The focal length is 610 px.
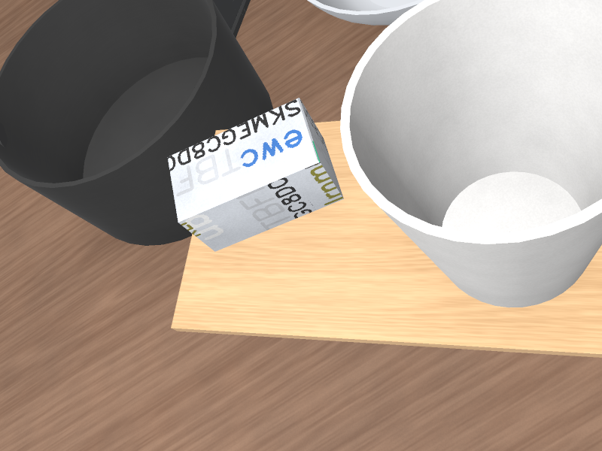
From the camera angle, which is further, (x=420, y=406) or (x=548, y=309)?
(x=420, y=406)

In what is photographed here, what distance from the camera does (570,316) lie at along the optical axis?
23.8 centimetres

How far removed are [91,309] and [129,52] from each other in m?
0.202

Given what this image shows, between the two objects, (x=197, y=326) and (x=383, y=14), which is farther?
(x=383, y=14)

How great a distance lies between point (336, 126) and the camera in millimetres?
315

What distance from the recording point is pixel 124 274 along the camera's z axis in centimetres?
42.8

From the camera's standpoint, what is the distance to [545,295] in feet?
0.752

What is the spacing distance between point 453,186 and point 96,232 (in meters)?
0.290

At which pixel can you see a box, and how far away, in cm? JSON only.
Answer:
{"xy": [253, 177], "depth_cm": 27.2}

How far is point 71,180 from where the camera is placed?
0.459m

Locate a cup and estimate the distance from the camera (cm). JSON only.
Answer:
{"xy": [486, 140], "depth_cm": 25.1}

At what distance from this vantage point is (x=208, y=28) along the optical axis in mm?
442

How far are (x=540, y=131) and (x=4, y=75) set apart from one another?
1.157ft

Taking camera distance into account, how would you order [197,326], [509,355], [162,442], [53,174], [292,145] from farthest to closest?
1. [53,174]
2. [162,442]
3. [509,355]
4. [197,326]
5. [292,145]

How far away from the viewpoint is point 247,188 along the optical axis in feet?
0.888

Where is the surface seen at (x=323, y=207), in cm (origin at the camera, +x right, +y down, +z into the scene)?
(1.1, -0.9, 29.8)

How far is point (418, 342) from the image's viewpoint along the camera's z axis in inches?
10.05

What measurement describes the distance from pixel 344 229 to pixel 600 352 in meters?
0.119

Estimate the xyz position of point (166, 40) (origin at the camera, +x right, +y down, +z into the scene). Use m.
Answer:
(-0.105, -0.144, 0.473)
